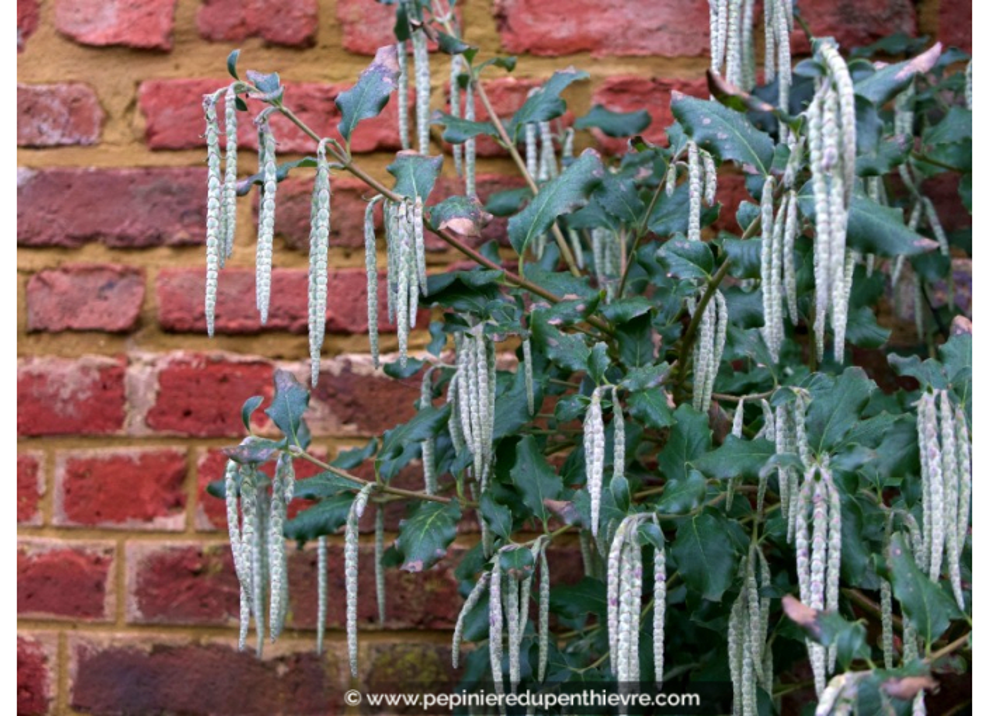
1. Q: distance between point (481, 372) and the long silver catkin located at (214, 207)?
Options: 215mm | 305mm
215mm
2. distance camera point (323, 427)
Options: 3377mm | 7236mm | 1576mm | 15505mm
1576mm
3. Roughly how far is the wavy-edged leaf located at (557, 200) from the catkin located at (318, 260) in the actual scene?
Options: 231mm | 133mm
231mm
